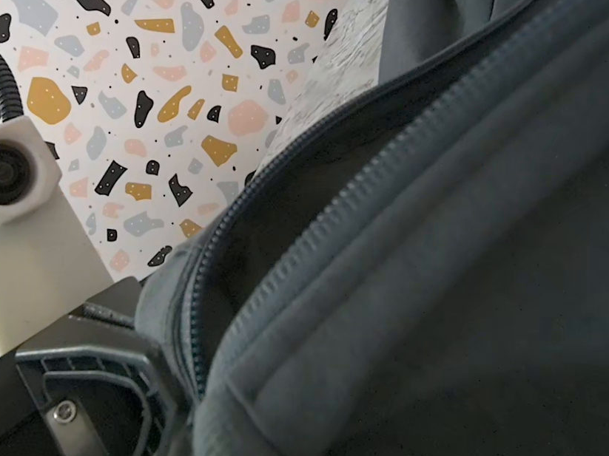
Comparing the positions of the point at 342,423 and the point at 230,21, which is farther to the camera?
the point at 230,21

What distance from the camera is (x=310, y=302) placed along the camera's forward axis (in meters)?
0.079

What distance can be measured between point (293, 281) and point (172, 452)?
33 mm

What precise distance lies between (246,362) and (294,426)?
1.1cm

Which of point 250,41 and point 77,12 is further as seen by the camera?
point 250,41

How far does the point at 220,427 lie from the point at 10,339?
129mm

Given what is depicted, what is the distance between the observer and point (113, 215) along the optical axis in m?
0.710

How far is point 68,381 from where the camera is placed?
152mm

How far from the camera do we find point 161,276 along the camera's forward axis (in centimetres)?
12.1

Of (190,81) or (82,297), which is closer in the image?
(82,297)

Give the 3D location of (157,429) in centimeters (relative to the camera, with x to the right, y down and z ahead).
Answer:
(-3.8, 4.7, 12.7)

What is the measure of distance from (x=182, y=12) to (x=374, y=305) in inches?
27.45

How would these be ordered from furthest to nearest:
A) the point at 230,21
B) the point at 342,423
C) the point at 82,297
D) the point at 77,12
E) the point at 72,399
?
the point at 230,21
the point at 77,12
the point at 82,297
the point at 72,399
the point at 342,423

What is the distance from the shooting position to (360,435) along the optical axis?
0.297 feet

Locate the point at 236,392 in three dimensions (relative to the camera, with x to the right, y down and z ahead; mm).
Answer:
(-11, 23, 79)

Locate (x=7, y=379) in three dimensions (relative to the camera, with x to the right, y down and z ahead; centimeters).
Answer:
(-9.6, 4.6, 15.3)

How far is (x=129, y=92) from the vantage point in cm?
67.9

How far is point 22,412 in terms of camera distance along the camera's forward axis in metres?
0.154

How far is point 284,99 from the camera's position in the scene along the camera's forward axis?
757 mm

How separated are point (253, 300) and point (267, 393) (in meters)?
0.013

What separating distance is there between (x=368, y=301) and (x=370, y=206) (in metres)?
0.014

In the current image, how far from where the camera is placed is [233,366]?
8.0 cm

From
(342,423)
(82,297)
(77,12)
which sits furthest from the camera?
(77,12)
